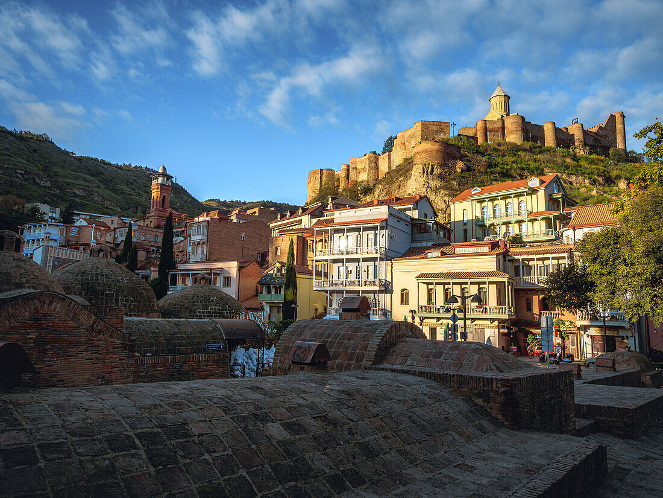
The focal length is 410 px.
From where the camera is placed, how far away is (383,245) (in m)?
37.9

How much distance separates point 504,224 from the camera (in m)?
45.3

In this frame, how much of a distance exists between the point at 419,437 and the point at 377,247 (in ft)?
104

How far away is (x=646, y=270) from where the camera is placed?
2003cm

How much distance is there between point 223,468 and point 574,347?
33462mm

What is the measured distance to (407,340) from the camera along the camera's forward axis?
32.6ft

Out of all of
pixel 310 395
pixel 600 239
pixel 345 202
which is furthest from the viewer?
pixel 345 202

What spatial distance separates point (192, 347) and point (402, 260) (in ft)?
78.7

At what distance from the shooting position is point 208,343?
1611 cm

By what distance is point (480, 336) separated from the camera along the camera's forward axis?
3125 cm

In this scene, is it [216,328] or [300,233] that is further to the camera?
[300,233]

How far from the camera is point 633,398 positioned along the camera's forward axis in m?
11.9

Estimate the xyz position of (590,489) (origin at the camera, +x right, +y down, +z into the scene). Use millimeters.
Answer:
(3836, 3564, 6082)

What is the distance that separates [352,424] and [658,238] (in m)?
21.1

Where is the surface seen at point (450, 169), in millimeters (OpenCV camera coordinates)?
(19377, -12852, 66812)

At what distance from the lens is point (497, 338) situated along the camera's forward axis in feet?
100

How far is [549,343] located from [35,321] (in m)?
17.5

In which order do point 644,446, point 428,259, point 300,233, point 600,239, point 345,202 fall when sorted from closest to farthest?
point 644,446, point 600,239, point 428,259, point 300,233, point 345,202

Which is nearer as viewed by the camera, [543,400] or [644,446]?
[543,400]

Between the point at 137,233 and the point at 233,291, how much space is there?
2919 centimetres

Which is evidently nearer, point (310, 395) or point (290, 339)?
point (310, 395)

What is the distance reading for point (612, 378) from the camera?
53.4ft

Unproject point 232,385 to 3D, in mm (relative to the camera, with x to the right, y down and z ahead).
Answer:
(-1390, 1910, 5754)
